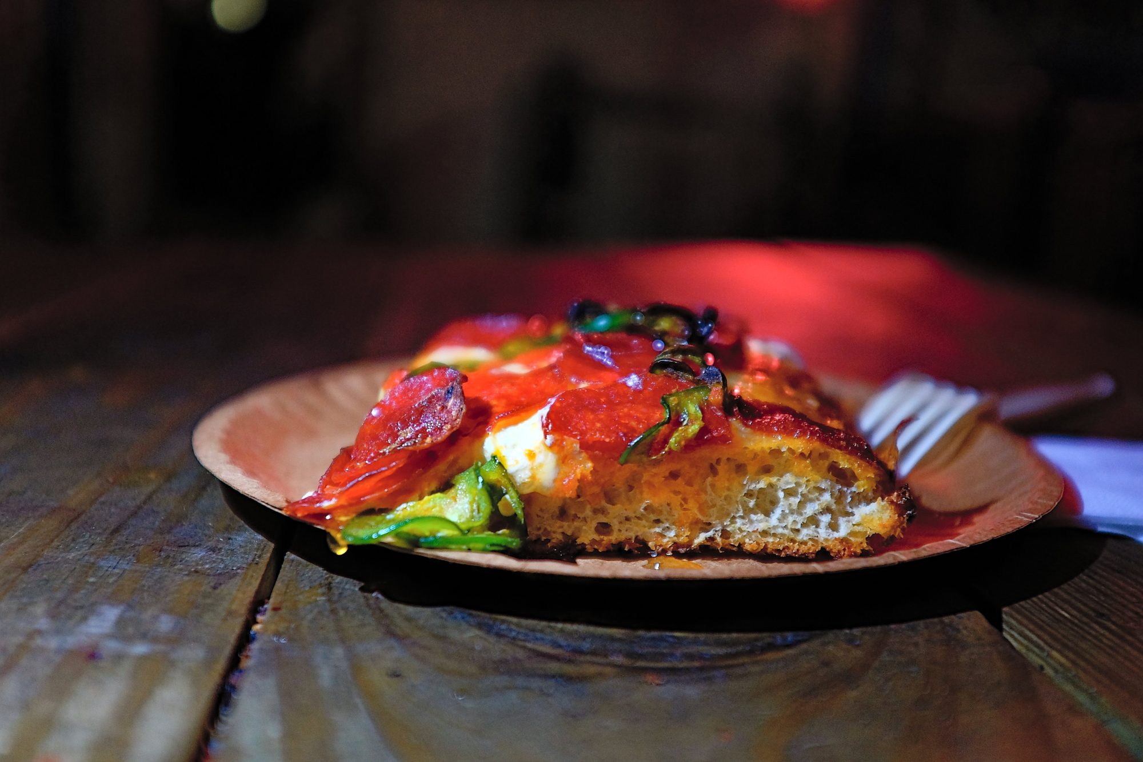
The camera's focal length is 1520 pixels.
Q1. Please tell me the depth of the shishito pepper located at (448,515) as seen from the camera. Use inches.
A1. 13.8

